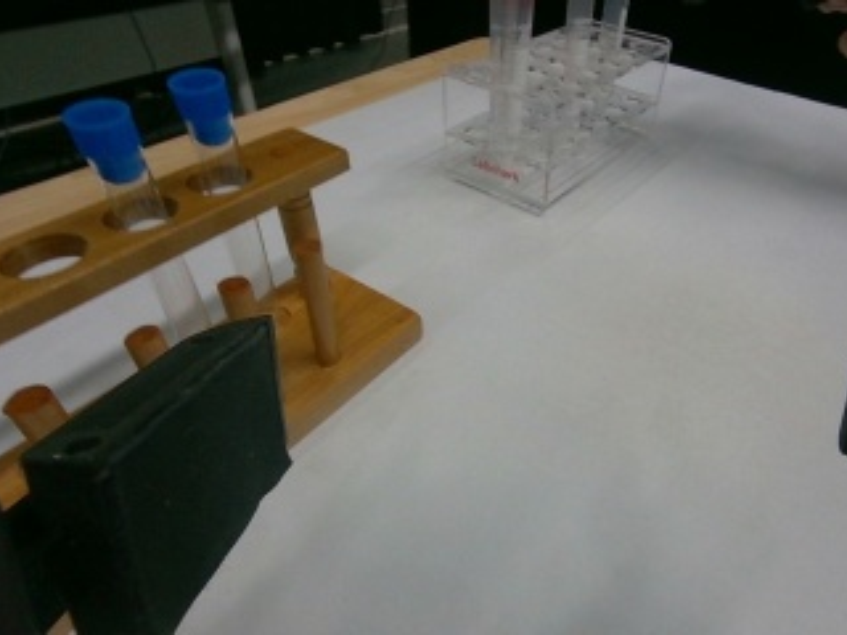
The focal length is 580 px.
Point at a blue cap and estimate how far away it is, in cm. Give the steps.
Pixel: (96, 117)
Edge pixels: (82, 153), (134, 127)
Apparent span = √((134 − 82)² + (153 − 127)²) = 58 px
Real span ≈ 1.5 cm
Distance from the camera = focal length × real span / apparent span = 580 × 1.5 / 58 = 15.0 cm
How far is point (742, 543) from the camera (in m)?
0.201
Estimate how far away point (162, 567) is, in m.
0.062
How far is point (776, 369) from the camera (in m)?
0.267
